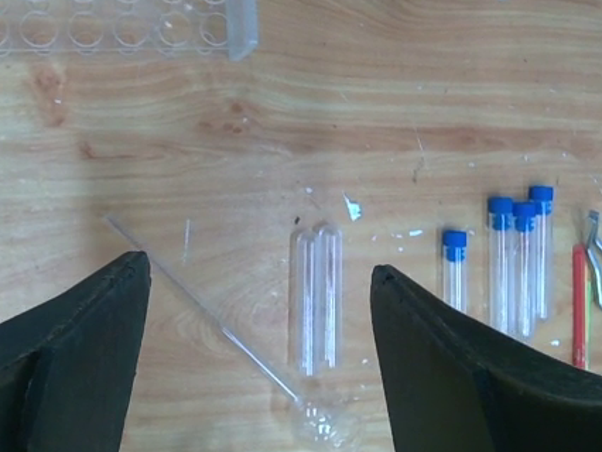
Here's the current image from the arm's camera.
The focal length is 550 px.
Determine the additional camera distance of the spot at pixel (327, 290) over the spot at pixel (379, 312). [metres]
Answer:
Approximately 0.17 m.
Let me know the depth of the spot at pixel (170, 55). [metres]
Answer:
The spot at pixel (170, 55) sits about 0.27 m away.
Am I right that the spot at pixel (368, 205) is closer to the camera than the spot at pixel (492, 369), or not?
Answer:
no
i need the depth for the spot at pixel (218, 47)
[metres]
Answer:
About 0.28 m from the camera.
